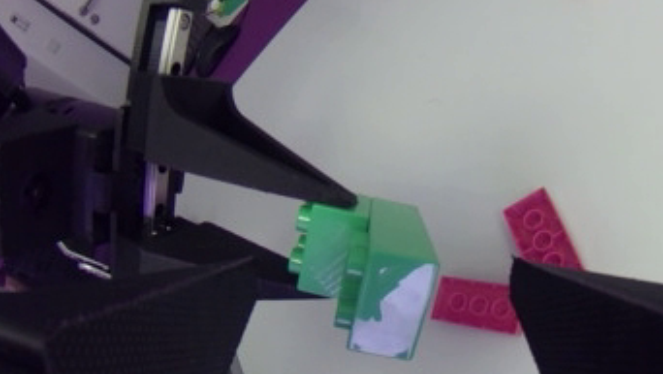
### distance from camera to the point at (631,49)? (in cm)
It's about 26.0 centimeters away.

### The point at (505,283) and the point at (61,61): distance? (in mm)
My estimate is 2850 millimeters.

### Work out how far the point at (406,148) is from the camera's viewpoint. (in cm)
Its depth is about 38.2 centimeters.

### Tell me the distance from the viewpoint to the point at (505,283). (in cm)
Around 26.7 centimeters.

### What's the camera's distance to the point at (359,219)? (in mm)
Roughly 145 millimeters from the viewpoint.

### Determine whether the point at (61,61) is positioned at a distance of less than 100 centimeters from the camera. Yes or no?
No.

